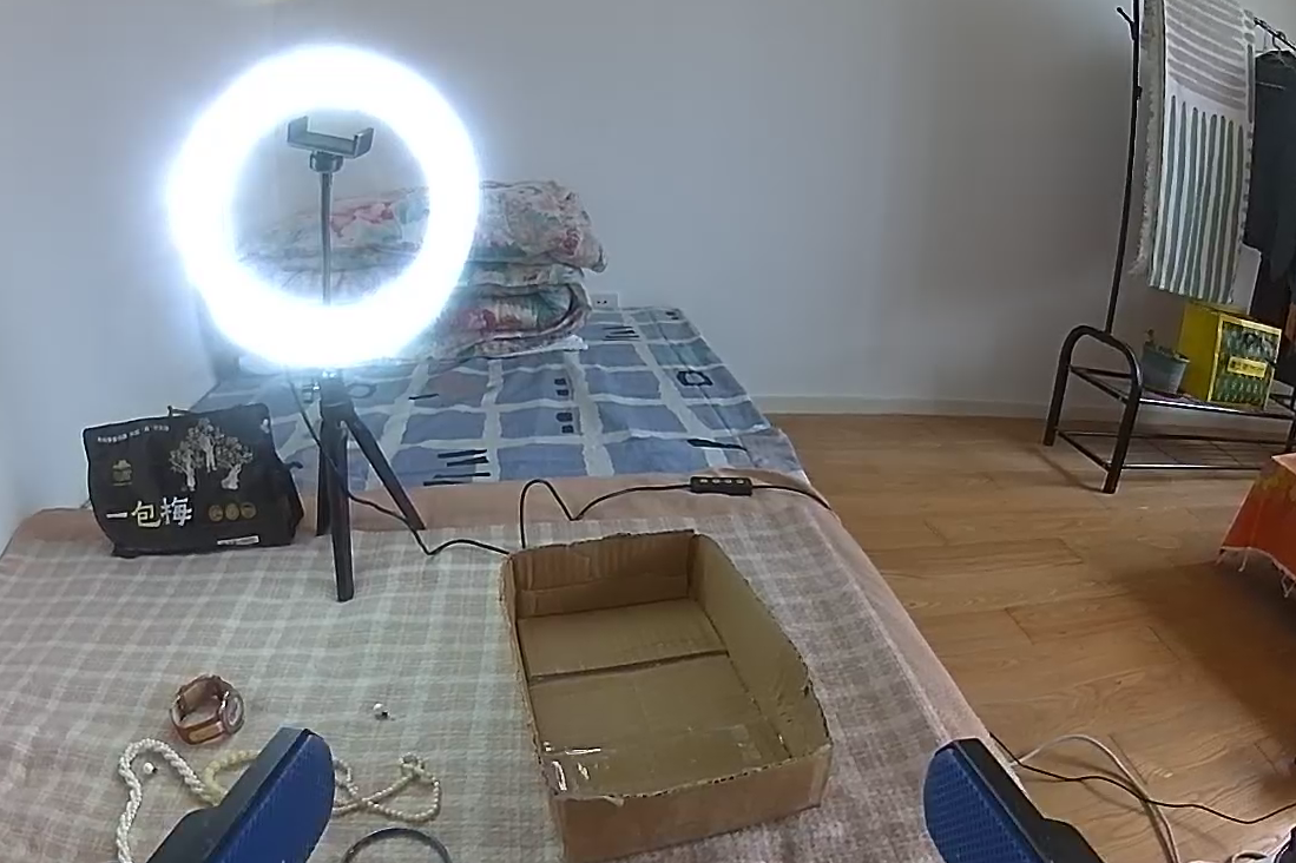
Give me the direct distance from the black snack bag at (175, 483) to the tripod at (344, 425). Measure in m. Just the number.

0.215

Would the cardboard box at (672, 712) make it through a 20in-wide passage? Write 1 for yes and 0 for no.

1

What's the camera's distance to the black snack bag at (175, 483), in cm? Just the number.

64.9

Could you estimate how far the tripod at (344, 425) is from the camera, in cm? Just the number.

62.9

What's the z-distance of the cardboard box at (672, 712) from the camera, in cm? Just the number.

49.0

